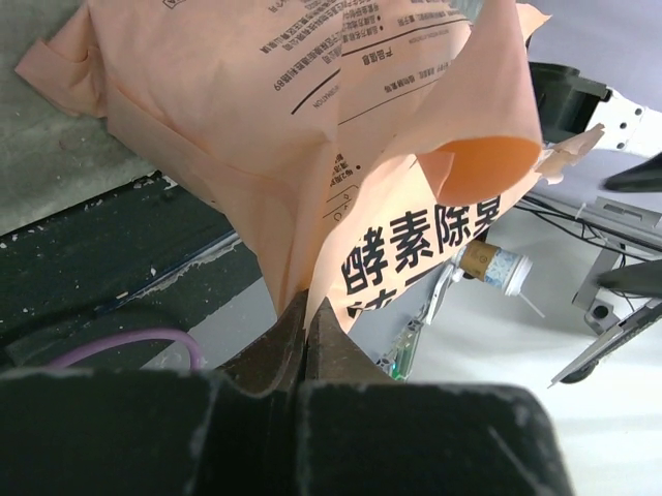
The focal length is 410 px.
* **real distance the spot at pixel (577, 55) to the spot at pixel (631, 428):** 78.9 cm
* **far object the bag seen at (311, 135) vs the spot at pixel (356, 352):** the bag seen at (311, 135)
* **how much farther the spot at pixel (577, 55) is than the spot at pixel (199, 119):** 49.8 cm
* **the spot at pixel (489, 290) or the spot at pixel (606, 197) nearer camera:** the spot at pixel (606, 197)
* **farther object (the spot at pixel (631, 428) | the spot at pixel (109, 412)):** the spot at pixel (631, 428)
